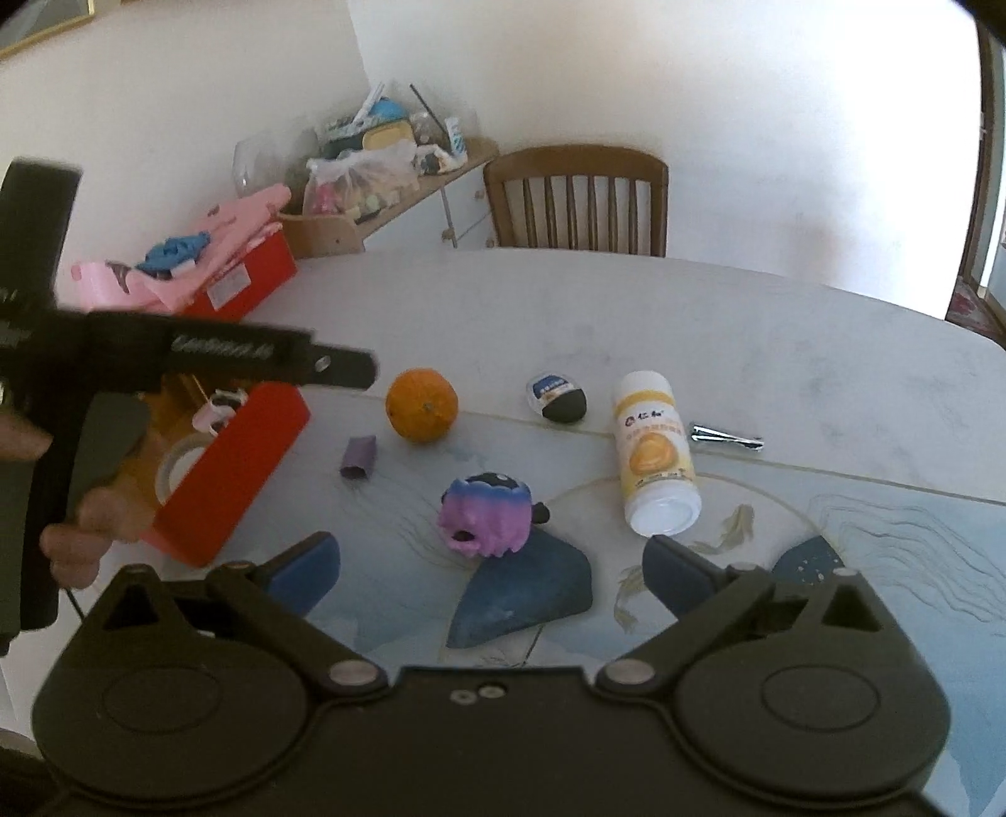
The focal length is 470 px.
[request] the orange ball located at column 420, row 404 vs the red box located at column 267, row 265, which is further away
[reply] The red box is deeper.
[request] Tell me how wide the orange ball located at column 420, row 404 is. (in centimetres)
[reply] The orange ball located at column 420, row 404: about 5.3 cm.
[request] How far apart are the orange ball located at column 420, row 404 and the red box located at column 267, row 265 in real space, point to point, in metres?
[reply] Just about 0.502 m.
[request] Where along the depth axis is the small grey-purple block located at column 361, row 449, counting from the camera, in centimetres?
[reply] That's 34.3 cm.
